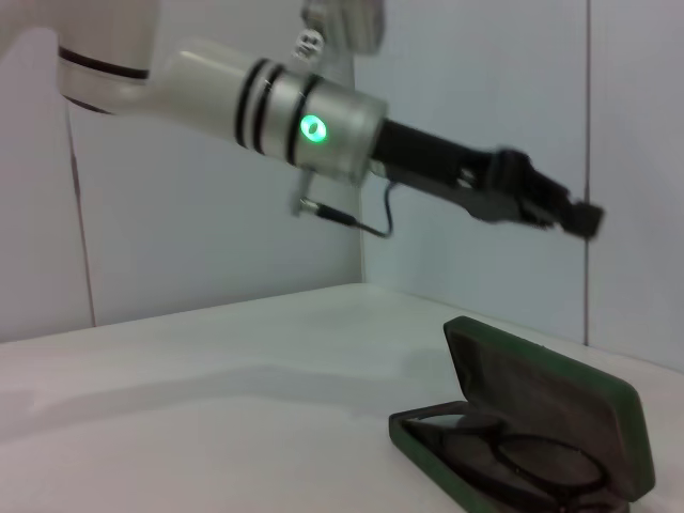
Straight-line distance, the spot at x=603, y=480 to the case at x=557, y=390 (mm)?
~50 millimetres
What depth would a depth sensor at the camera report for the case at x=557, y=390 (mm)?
~350 millimetres
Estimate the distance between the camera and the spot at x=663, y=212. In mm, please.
~532 millimetres
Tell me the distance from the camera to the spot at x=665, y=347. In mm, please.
~553 millimetres
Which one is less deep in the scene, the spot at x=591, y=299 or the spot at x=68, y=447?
The spot at x=68, y=447
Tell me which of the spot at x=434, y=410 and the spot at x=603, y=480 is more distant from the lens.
The spot at x=434, y=410
